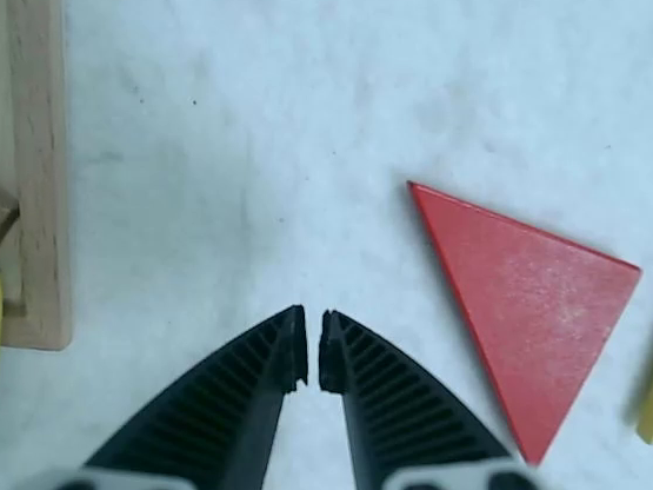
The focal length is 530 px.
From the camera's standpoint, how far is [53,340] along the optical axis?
0.15m

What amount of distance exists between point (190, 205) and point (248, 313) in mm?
35

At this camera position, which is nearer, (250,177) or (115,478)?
(115,478)

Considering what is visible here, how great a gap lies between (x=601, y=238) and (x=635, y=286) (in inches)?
0.61

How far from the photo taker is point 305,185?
145 millimetres

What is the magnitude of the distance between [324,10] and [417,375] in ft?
0.30

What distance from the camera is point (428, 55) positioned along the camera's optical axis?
137mm

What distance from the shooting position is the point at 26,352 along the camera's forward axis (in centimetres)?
15.8

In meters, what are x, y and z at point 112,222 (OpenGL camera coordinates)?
(-0.060, 0.006, -0.149)

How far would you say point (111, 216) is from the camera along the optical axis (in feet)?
0.49

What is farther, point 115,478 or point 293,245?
point 293,245

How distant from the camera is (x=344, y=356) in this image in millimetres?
114

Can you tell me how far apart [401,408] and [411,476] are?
19 millimetres

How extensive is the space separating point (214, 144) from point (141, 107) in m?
0.02

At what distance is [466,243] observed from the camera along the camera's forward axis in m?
0.14

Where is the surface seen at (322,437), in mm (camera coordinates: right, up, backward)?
(-1, -60, -164)

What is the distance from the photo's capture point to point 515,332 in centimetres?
14.7

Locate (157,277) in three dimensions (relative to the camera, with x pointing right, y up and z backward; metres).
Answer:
(-0.048, -0.009, -0.152)

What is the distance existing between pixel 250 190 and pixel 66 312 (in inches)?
2.47

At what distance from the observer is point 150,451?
0.09 m
